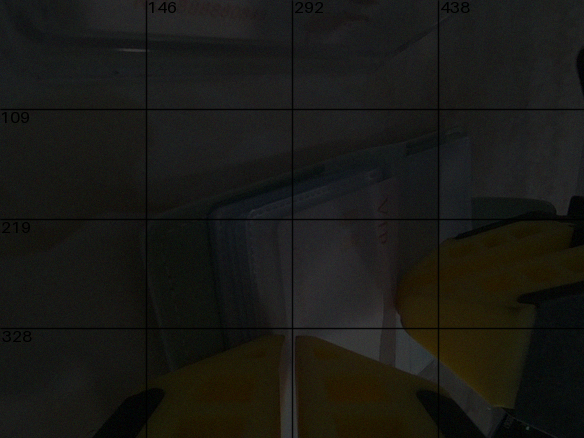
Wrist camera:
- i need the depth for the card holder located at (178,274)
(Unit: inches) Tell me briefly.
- About 3.0 inches.
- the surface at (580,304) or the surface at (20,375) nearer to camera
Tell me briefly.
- the surface at (20,375)
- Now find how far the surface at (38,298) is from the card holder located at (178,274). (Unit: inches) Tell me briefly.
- They're about 1.0 inches apart.
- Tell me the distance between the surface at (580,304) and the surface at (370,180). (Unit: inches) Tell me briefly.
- It's about 2.4 inches.
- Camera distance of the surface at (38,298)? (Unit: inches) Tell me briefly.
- 2.5 inches, roughly.
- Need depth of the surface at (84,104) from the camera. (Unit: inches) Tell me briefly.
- Somewhere near 2.6 inches.
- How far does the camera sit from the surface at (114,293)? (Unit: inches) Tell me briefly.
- It's 2.9 inches away.
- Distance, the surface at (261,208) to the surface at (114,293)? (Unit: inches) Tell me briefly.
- ~1.4 inches
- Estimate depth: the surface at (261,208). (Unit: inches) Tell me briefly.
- I'd estimate 3.2 inches.
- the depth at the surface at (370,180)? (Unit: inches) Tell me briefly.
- 4.2 inches.
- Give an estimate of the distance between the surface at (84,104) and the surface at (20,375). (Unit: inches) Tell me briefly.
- Best guess: 2.0 inches.
